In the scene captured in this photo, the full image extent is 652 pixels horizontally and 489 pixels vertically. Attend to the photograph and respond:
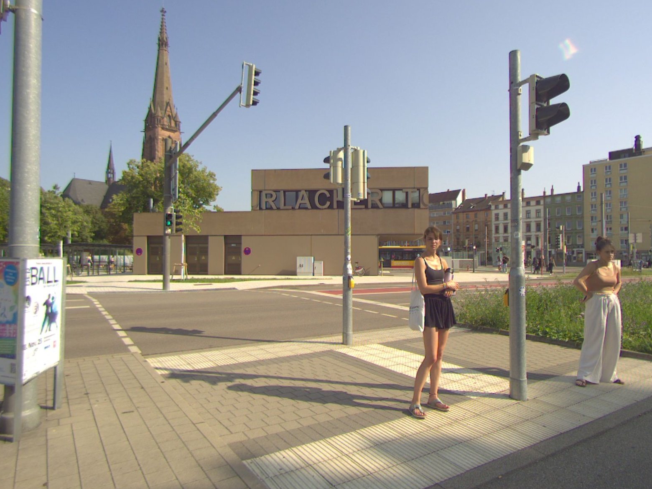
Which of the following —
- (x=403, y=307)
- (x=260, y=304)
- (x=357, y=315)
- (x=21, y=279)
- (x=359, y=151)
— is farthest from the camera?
(x=260, y=304)

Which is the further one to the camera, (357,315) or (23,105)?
(357,315)

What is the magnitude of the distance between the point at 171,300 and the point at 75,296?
3269 mm

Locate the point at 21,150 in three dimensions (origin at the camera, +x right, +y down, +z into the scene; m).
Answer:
(-2.31, -0.68, 3.17)

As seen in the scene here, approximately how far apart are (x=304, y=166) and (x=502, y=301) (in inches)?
1047

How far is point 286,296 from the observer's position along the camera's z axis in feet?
43.0

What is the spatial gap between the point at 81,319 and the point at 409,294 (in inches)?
285

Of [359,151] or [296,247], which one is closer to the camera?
[359,151]

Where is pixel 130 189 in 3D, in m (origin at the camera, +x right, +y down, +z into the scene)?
(-36.52, -10.00, 77.83)

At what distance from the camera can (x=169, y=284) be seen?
18.2 meters

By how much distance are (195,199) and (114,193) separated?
1453 cm

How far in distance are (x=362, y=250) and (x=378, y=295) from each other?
1529 cm

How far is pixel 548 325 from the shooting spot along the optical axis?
7.29 meters

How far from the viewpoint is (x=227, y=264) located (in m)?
30.8

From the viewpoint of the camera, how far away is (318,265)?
29.3 meters

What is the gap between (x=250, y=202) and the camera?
99.7ft

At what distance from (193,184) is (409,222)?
57.1m

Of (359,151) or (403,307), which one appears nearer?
(403,307)

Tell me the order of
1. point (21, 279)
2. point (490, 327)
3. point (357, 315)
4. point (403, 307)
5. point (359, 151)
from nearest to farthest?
point (21, 279), point (403, 307), point (359, 151), point (490, 327), point (357, 315)

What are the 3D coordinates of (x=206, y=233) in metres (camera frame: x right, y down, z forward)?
(-8.88, -0.78, 30.78)

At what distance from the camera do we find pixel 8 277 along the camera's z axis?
297 cm

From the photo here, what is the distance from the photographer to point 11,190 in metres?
3.11

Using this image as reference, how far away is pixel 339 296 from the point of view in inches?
262
